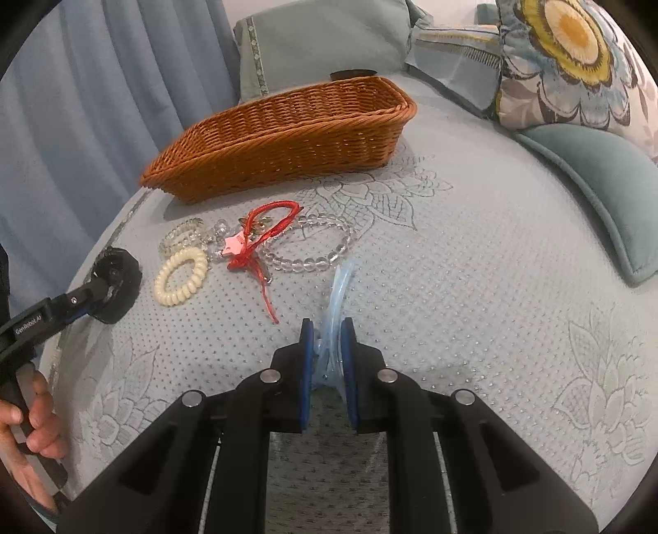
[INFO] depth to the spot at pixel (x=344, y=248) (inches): 6
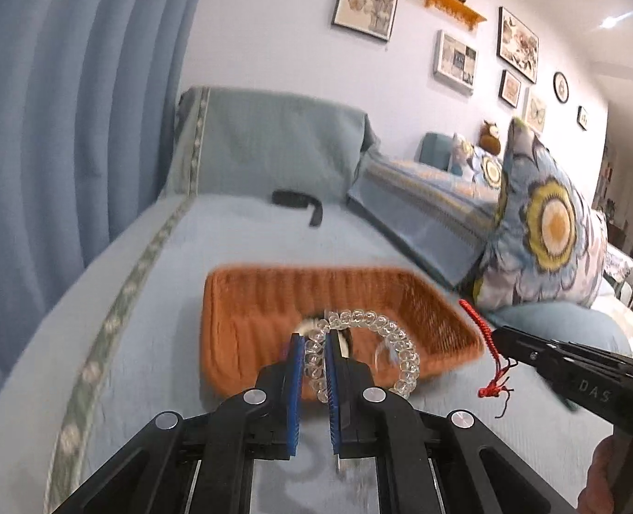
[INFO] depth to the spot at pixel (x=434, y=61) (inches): 47
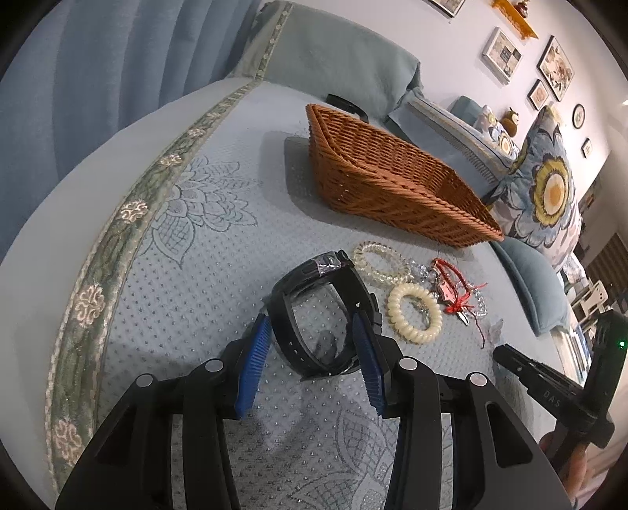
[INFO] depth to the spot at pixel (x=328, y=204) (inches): 9
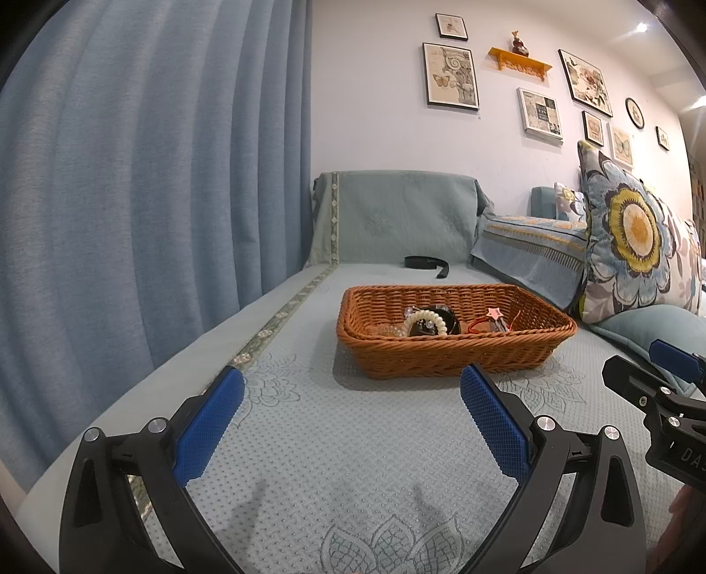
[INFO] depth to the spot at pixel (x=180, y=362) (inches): 13
